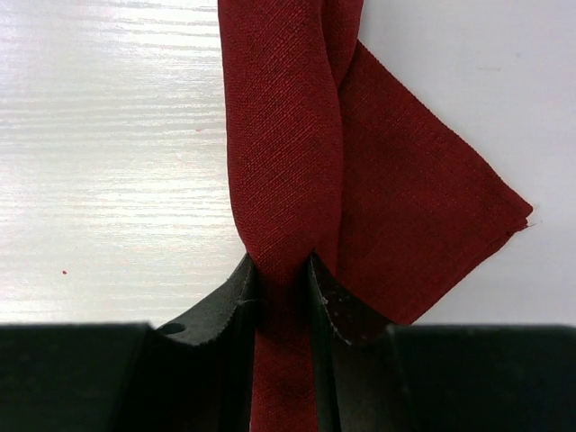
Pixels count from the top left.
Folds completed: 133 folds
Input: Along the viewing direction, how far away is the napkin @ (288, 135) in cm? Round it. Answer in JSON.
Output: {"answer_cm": 13}
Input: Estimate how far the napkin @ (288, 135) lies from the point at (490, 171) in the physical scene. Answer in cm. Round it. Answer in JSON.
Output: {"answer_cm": 9}
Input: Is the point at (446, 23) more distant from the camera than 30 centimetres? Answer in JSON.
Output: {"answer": false}
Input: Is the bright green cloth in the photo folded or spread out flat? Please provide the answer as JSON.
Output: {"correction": "The cloth is dark red, not bright green.", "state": "folded"}
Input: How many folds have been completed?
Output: A total of 133 folds have been completed.
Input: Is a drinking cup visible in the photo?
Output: No, there is no drinking cup visible in the photo.
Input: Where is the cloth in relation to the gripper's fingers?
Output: The cloth is between the two fingers of the gripper.
